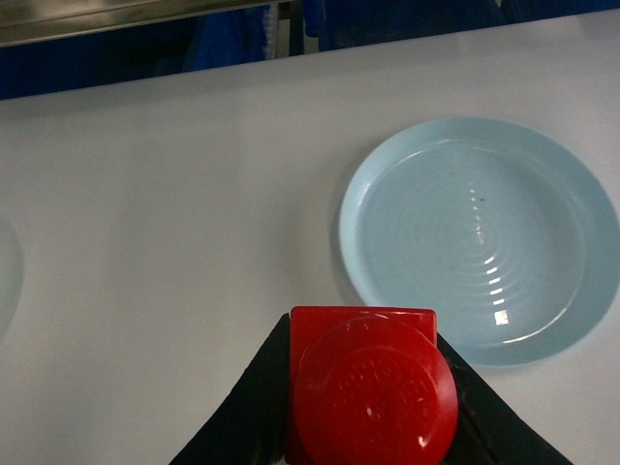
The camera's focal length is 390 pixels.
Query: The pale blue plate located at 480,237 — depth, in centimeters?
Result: Looks like 27.2 centimeters.
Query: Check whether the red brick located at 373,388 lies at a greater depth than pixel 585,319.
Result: No.
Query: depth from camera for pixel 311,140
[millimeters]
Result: 324 millimeters from the camera.
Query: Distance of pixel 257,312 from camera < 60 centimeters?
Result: Yes.
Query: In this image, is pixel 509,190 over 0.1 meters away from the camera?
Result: Yes.
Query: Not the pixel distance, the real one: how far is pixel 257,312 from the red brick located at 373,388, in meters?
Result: roughly 0.215 meters
